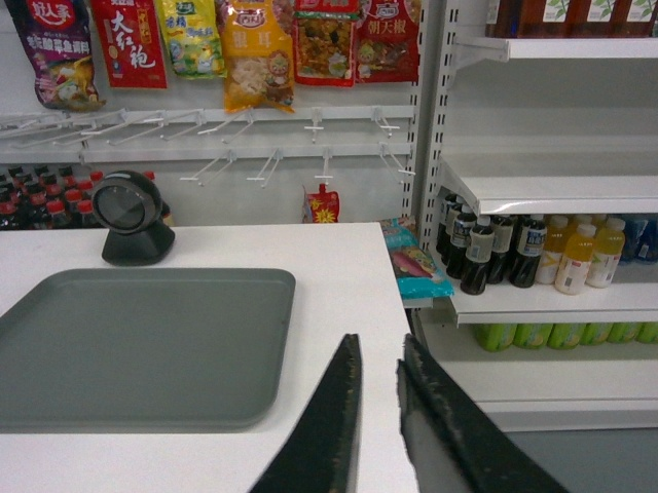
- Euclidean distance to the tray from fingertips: 42.3cm
